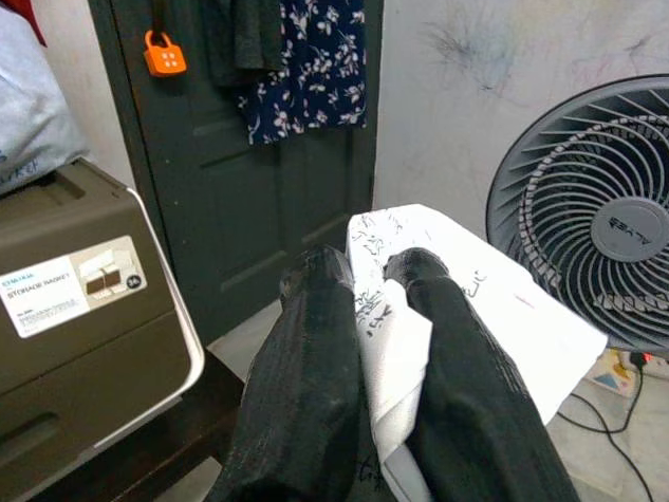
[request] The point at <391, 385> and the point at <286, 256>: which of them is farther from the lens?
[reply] The point at <286, 256>
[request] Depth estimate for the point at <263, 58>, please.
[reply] 0.861 m
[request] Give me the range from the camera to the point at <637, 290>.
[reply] 0.445 m
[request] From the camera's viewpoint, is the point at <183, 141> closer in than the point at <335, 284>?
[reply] No
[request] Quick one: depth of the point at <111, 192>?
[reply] 0.391 m
